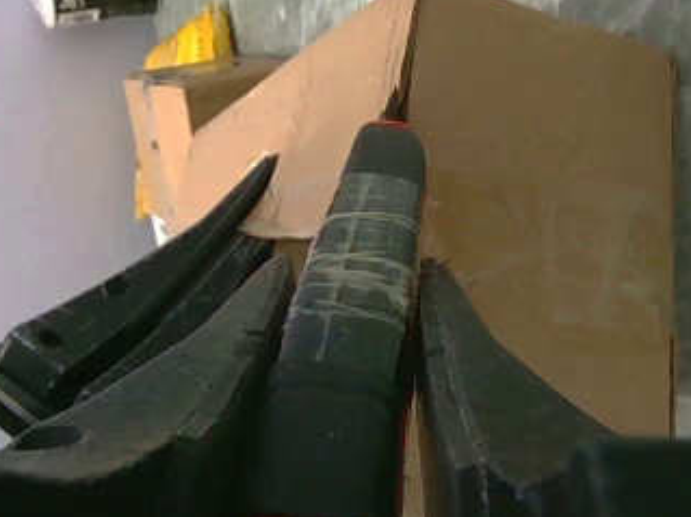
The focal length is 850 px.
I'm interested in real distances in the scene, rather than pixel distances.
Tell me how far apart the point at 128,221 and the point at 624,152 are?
0.69 m

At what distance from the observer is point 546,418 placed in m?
0.08

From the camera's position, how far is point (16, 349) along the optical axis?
26.0 cm

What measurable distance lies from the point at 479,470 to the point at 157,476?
0.080 feet

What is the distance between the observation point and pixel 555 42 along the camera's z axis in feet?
0.84

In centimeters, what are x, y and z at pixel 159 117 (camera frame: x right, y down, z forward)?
(-11.8, -9.0, 54.1)

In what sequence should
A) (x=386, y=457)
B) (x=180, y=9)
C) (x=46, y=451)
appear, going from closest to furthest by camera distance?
(x=46, y=451) < (x=386, y=457) < (x=180, y=9)

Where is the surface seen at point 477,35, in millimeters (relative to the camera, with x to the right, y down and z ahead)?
(39, -65, 242)

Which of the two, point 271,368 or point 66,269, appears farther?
point 66,269

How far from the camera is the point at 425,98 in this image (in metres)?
0.23

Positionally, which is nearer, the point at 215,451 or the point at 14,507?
the point at 14,507

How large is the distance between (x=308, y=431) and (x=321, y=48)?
0.710 feet

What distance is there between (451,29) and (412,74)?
0.065 feet

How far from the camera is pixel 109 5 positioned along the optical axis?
31.05 inches

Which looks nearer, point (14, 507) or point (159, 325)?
point (14, 507)

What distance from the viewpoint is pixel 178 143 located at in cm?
52.7

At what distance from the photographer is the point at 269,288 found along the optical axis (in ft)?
0.44

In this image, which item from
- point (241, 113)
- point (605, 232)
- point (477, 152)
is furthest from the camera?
point (241, 113)

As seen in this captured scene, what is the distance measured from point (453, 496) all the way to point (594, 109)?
217 mm

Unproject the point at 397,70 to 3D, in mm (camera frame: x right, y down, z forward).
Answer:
(15, -53, 234)

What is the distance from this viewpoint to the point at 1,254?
841 millimetres

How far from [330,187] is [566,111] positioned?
0.08 metres

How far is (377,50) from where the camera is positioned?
248 mm
